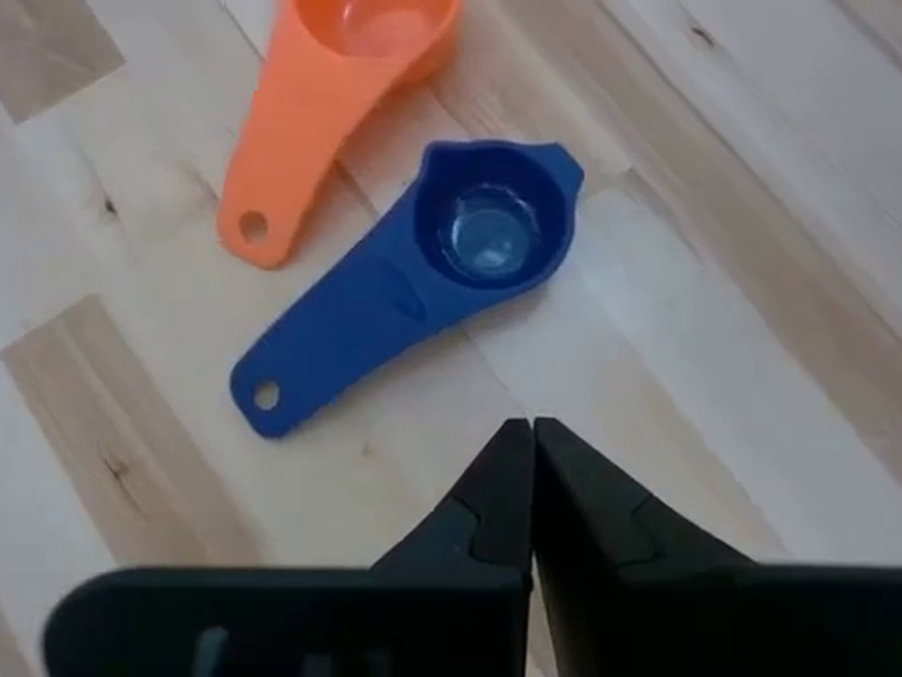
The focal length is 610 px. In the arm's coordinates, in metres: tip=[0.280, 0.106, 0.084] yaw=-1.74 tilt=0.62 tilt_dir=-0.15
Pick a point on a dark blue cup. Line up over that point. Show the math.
Dark blue cup: at (425, 273)
Where the gripper would land: (512, 473)
Gap right in the picture ≈ -0.028 m
Gap up in the picture ≈ 0.060 m
Picture right, in the arm's axes = (cos(yaw), sin(yaw)) = (cos(-1.74), sin(-1.74)) = (-0.168, -0.986)
Picture up, in the arm's axes = (-sin(yaw), cos(yaw)) = (0.986, -0.168)
Move = gap right × picture right + gap up × picture up = -0.028 × (-0.168, -0.986) + 0.060 × (0.986, -0.168) = (0.064, 0.018) m
Target = tip + move = (0.280, 0.106) + (0.064, 0.018) = (0.344, 0.124) m
Distance to move = √(0.064² + 0.018²) = 0.066 m
Lined up before moving (within 0.02 m)? 0.066 ≥ 0.02, so no
